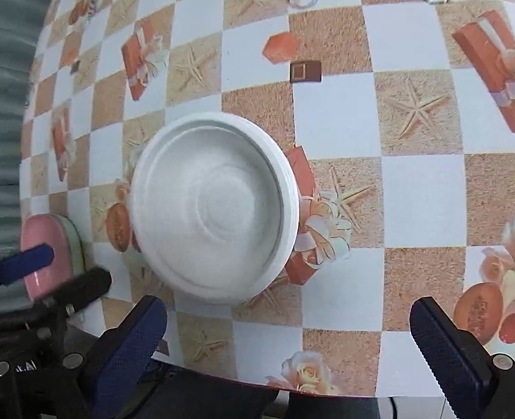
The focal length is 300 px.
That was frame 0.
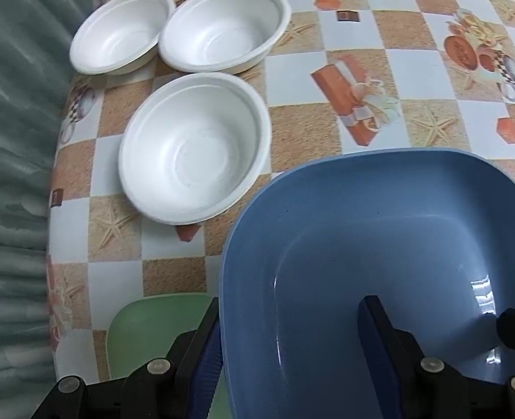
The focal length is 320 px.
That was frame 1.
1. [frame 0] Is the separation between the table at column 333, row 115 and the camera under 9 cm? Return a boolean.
False
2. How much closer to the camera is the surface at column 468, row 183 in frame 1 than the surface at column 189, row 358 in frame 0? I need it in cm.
13.9 cm
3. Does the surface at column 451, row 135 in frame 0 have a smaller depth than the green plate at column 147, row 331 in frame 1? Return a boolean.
True
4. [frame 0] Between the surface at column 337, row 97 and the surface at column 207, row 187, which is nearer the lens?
The surface at column 337, row 97
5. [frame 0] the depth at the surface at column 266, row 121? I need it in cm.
21.9 cm
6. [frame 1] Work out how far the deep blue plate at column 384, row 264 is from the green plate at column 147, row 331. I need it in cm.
19.7 cm
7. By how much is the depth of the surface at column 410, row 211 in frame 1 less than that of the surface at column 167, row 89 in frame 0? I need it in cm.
12.5 cm
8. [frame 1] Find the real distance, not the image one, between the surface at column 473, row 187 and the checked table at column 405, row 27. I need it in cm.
25.4 cm
